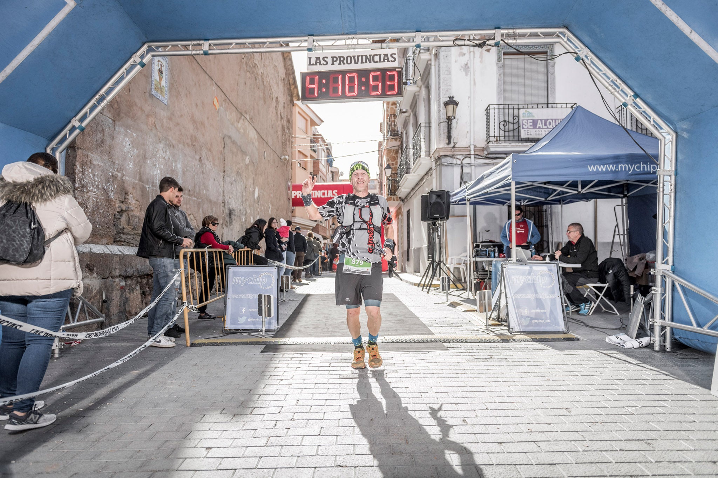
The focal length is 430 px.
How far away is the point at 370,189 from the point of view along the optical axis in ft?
14.6

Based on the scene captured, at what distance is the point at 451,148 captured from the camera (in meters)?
14.1

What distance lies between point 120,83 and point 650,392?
640cm

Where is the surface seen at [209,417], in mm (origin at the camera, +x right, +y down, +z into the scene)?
(-1046, 1245, 2986)

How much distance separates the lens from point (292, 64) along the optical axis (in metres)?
25.5

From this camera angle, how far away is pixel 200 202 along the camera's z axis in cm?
1055

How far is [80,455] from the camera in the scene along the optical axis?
2.45 metres

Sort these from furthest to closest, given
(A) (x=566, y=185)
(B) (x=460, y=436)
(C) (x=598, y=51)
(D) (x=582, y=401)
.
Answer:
1. (A) (x=566, y=185)
2. (C) (x=598, y=51)
3. (D) (x=582, y=401)
4. (B) (x=460, y=436)

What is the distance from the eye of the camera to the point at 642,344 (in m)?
4.96

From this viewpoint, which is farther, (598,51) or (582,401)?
(598,51)

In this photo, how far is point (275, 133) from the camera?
70.3 ft

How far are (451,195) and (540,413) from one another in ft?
29.3

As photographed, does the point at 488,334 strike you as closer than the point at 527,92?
Yes

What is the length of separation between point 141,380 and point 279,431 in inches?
71.2

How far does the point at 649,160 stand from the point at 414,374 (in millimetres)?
5501

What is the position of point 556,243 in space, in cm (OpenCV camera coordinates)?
(629, 16, 1362)

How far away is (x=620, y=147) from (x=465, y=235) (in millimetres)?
7371

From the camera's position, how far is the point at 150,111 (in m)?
7.88

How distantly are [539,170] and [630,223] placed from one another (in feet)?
15.4

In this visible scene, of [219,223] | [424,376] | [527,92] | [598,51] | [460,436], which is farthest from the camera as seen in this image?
[527,92]

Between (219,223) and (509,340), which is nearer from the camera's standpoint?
(509,340)

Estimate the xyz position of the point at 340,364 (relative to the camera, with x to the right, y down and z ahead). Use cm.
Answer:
(-19, 127, 433)

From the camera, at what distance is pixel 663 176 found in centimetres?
501
